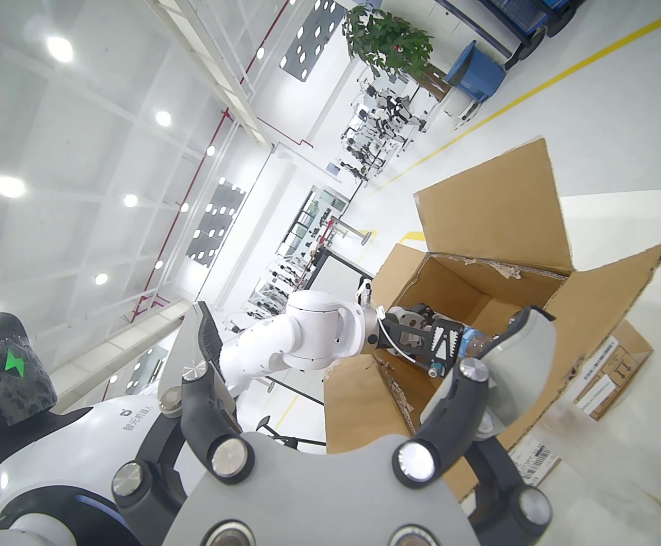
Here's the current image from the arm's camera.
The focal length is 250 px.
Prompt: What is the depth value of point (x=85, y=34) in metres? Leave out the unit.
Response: 2.20

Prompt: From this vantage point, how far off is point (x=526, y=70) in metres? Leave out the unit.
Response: 2.10

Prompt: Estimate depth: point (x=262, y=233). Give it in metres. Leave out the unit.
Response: 5.48

